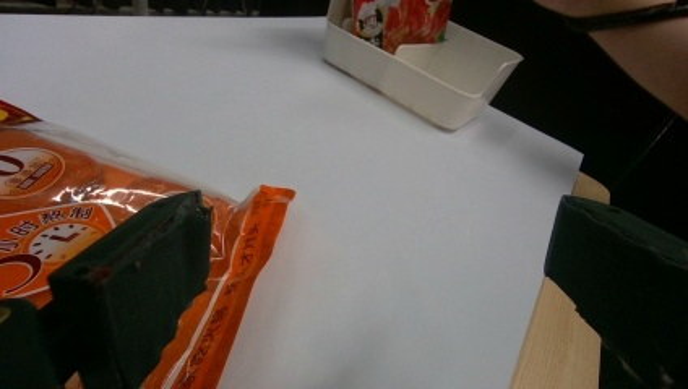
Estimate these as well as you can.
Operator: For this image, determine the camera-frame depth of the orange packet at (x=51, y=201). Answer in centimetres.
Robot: about 16.2 cm
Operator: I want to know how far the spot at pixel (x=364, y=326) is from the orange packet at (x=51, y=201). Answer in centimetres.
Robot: about 16.4 cm
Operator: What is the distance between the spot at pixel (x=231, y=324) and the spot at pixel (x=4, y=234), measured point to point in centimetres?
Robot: about 10.0 cm
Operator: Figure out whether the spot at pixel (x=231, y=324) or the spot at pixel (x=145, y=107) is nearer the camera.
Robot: the spot at pixel (x=231, y=324)
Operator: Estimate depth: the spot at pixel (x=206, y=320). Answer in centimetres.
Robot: about 15.2 cm
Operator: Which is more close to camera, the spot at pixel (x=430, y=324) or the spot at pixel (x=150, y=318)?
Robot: the spot at pixel (x=150, y=318)
